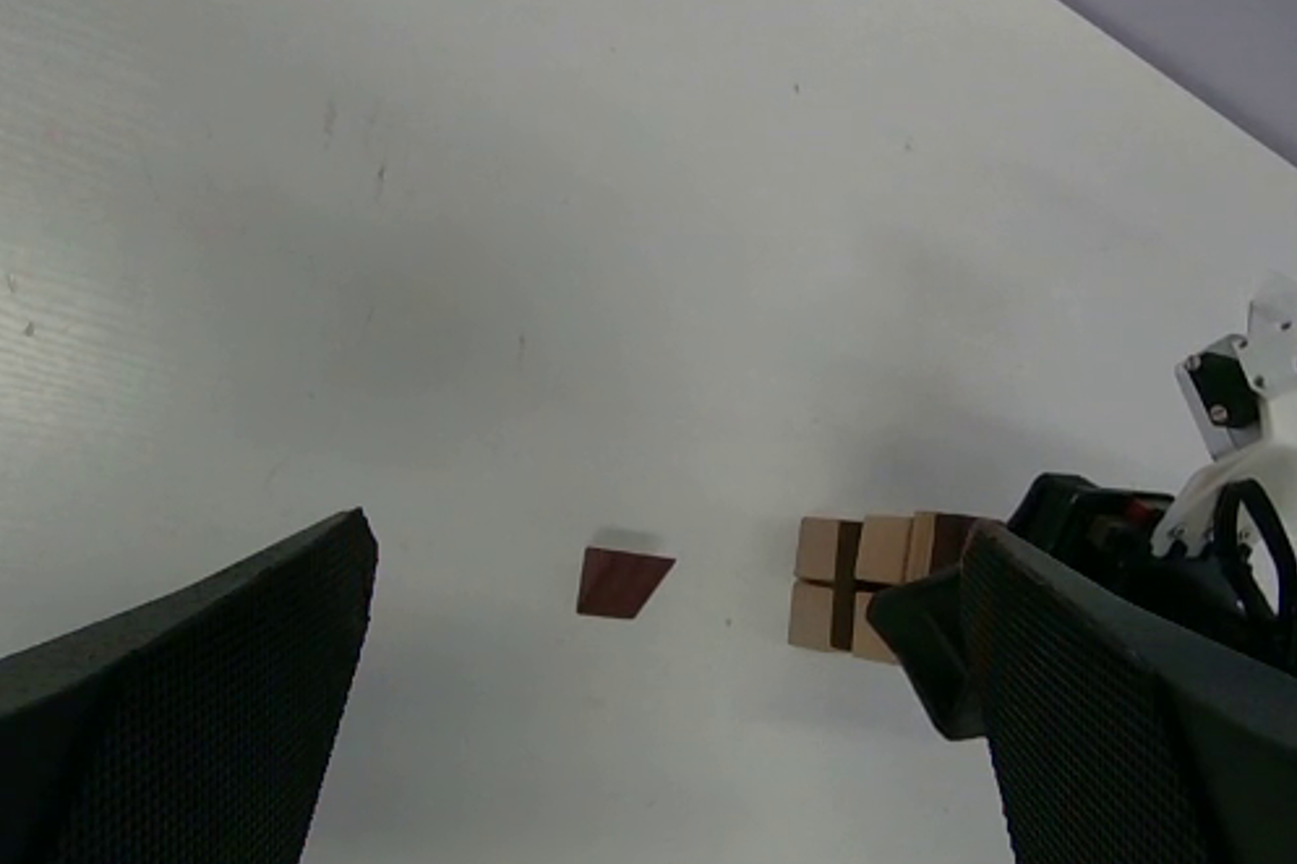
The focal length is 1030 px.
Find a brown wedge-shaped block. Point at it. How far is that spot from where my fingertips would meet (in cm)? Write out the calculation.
Where the fingertips would meet: pixel (660, 530), depth ≈ 14.9 cm
Brown wedge-shaped block: pixel (619, 578), depth ≈ 43.8 cm
Forward = object depth - fingertip depth = 43.8 - 14.9 = 28.9 cm
Right of the fingertips ≈ -2.9 cm
Down from the fingertips ≈ 5.5 cm
Distance = sqrt(forward^2 + right^2 + down^2) = sqrt(28.9^2 + (-2.9)^2 + 5.5^2) = 29.6 cm
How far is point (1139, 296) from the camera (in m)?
0.68
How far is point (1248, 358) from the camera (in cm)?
32.3
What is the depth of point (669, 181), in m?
0.47
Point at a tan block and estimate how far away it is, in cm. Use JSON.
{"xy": [880, 559], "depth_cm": 45.7}
